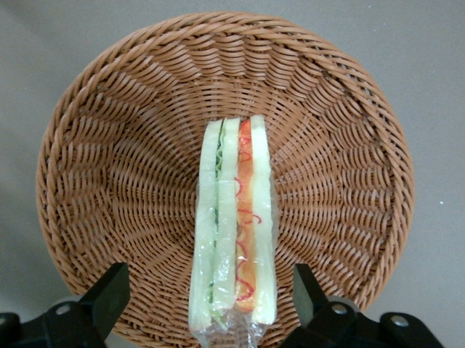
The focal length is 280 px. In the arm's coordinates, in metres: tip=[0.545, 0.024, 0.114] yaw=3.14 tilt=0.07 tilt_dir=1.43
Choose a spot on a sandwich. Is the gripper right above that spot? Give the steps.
Sandwich: at (234, 228)
Going straight down, the gripper lands at: (213, 265)
Gap right in the picture ≈ 0.012 m
Gap up in the picture ≈ 0.016 m
Picture right, in the arm's axes = (cos(yaw), sin(yaw)) = (cos(3.14), sin(3.14)) = (-1.000, 0.002)
Picture up, in the arm's axes = (-sin(yaw), cos(yaw)) = (-0.002, -1.000)
Move = gap right · picture right + gap up · picture up = 0.012 · (-1.000, 0.002) + 0.016 · (-0.002, -1.000) = (-0.012, -0.016) m
Target = tip + move = (0.545, 0.024) + (-0.012, -0.016) = (0.533, 0.008) m
Distance to move = √((-0.012)² + (-0.016)²) = 0.02000 m
Lined up (within 0.02 m)? 0.02000 ≥ 0.02, so no
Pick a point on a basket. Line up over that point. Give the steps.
Basket: at (109, 167)
Going straight down, the gripper lands at: (213, 265)
Gap right in the picture ≈ -0.103 m
Gap up in the picture ≈ 0.041 m
Picture right, in the arm's axes = (cos(yaw), sin(yaw)) = (cos(3.14), sin(3.14)) = (-1.000, 0.002)
Picture up, in the arm's axes = (-sin(yaw), cos(yaw)) = (-0.002, -1.000)
Move = gap right · picture right + gap up · picture up = -0.103 · (-1.000, 0.002) + 0.041 · (-0.002, -1.000) = (0.103, -0.041) m
Target = tip + move = (0.545, 0.024) + (0.103, -0.041) = (0.648, -0.017) m
Distance to move = √(0.103² + (-0.041)²) = 0.111 m
Lined up before moving (within 0.02 m)? 0.111 ≥ 0.02, so no
